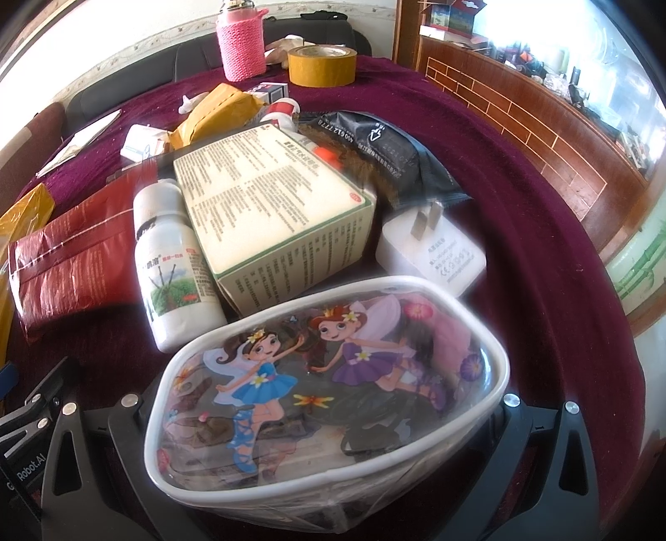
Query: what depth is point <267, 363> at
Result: 7.9 cm
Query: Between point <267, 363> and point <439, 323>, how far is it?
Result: 6.2 cm
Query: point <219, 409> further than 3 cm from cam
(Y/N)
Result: Y
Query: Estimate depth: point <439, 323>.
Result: 8.4 cm
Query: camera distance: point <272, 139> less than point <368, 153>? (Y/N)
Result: Y
